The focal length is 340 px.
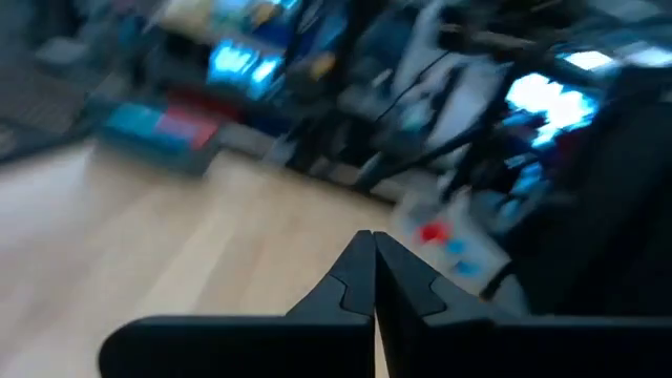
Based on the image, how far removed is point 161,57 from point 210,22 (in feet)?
1.289

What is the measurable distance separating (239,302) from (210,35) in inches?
84.89

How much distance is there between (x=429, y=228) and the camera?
0.665 m

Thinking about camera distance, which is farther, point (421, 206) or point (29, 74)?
point (29, 74)

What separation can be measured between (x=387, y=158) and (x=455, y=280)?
68.6 centimetres

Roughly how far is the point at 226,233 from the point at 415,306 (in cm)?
45.2

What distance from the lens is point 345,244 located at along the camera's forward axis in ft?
1.884

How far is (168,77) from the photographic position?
2122 millimetres

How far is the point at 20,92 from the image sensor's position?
8.224 ft

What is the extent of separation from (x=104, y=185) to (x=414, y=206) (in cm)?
53.3

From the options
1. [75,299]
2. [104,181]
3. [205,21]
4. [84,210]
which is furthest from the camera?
[205,21]

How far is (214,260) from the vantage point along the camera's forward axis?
1.367 feet

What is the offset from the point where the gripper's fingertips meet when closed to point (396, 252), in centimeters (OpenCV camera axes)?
(0.5, -0.4, -2.3)

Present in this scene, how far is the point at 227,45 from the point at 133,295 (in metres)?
2.113

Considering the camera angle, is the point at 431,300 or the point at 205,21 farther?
the point at 205,21

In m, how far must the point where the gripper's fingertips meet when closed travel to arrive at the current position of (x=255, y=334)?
0.078

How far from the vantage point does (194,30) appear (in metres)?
2.082

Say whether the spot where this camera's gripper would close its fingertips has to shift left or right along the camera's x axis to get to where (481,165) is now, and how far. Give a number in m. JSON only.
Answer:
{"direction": "right", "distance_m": 0.310}

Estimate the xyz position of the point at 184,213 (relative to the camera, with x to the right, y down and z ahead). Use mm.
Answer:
(-220, 30, 482)

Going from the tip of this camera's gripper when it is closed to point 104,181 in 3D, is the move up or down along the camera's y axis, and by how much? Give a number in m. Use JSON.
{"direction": "up", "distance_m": 0.036}

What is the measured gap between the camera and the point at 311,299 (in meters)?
0.064

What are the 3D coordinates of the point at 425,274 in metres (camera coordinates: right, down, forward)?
(0.019, 0.018, 0.073)

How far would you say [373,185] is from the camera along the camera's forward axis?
81.5 cm

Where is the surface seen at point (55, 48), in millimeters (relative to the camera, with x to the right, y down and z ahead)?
(-2501, -1268, 2966)

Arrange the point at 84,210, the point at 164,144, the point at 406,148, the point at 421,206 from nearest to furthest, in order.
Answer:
the point at 84,210
the point at 164,144
the point at 421,206
the point at 406,148

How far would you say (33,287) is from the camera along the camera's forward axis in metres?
0.297

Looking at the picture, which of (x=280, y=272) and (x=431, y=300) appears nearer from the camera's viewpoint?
(x=431, y=300)
